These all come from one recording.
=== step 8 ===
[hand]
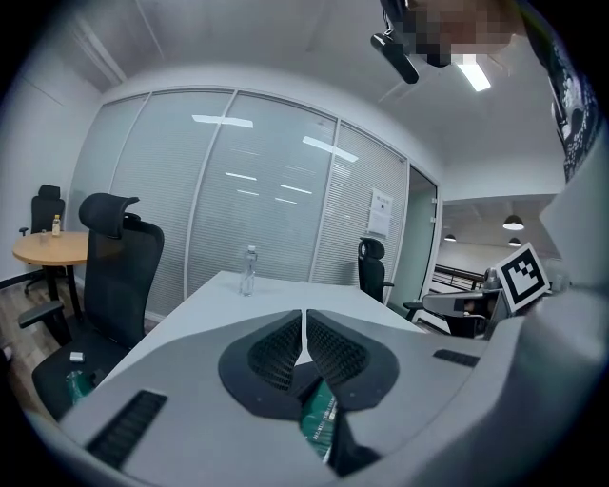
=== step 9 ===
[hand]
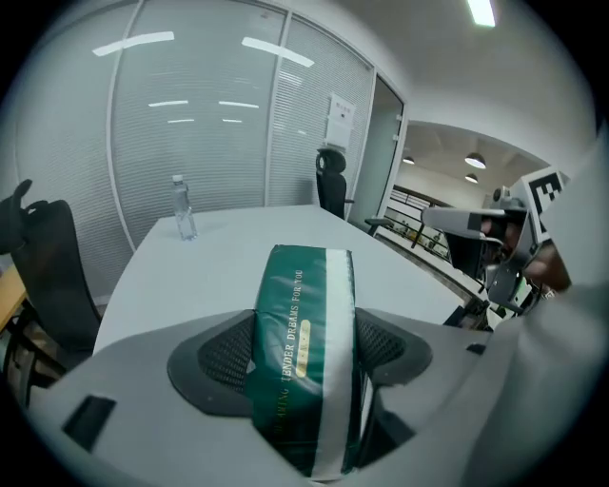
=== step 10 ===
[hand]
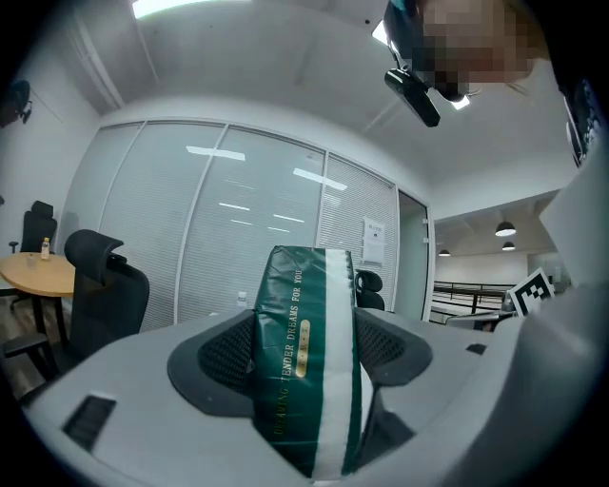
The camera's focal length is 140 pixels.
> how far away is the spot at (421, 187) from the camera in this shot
190.5 centimetres
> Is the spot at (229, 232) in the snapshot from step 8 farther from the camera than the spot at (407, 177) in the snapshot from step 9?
no
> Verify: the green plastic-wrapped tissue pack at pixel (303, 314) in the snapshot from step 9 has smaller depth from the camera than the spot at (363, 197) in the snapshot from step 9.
yes
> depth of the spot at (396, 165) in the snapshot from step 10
177.1 centimetres
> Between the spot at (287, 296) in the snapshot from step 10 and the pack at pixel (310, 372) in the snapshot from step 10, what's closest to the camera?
the pack at pixel (310, 372) in the snapshot from step 10
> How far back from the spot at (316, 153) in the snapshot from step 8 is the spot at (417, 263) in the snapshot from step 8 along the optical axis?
60.7 centimetres
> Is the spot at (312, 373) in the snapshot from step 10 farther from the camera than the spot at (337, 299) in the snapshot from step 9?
no
